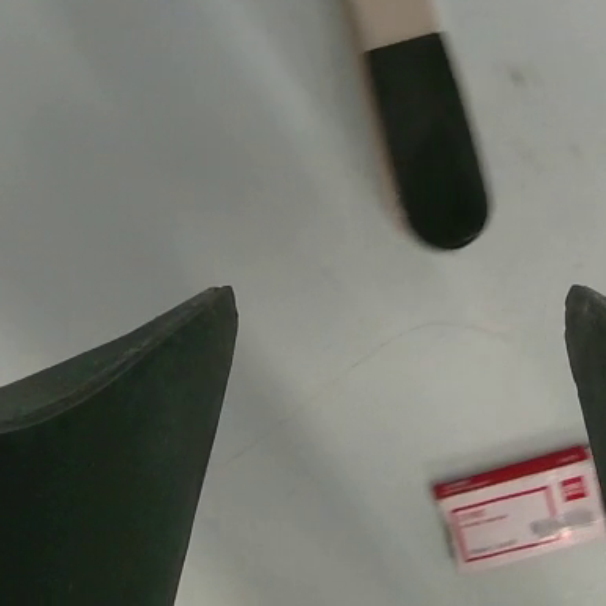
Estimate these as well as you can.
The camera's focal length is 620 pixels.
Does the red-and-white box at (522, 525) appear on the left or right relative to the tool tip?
right
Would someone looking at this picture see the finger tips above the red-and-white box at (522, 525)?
yes
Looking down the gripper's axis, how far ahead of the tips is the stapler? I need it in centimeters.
10
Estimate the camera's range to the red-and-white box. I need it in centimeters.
27
